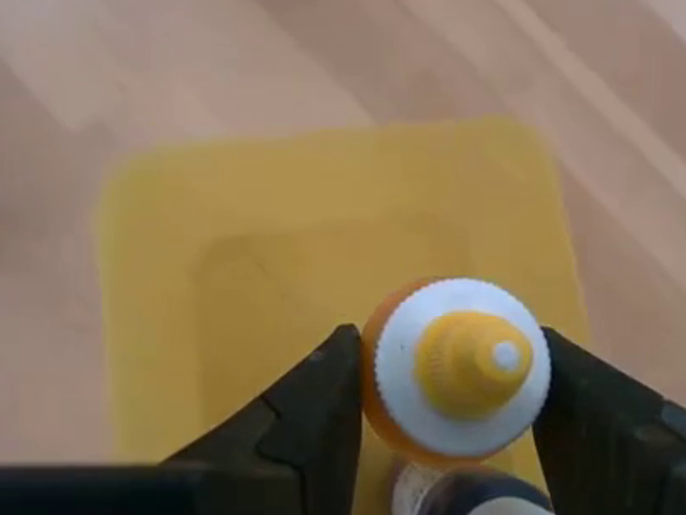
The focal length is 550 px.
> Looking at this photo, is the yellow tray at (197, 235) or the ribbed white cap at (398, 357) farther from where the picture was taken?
The yellow tray, by depth.
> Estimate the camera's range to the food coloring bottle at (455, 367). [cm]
About 8.0 cm.
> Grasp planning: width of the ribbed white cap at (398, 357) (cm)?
Around 2.7 cm across.
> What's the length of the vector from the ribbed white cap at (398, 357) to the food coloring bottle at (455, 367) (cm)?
1.0 cm
